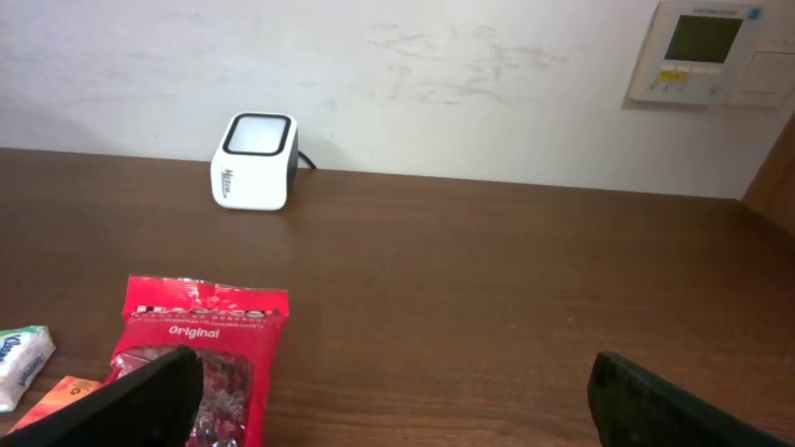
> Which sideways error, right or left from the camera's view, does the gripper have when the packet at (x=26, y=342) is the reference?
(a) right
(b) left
a
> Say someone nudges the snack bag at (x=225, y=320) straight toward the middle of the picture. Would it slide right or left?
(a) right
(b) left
a
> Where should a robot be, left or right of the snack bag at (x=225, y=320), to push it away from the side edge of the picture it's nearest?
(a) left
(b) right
a
